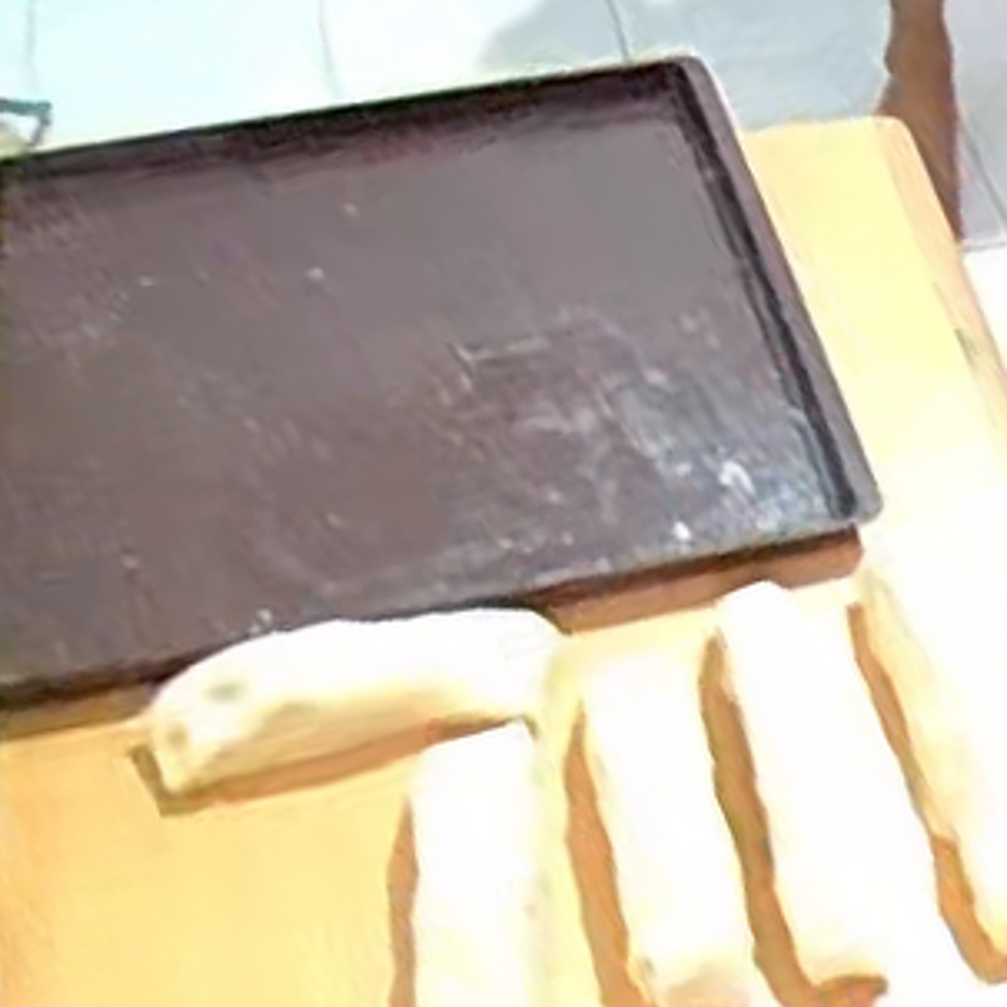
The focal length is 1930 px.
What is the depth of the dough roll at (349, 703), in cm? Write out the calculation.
Endpoints: (139, 735), (562, 640)
Real size ~ 13.2 cm
Apparent size = sqrt((562 - 139)**2 + (735 - 640)**2) = 434 px
Depth = focal length * real size / apparent size = 1930 * 13.2 / 434 = 58.7 cm
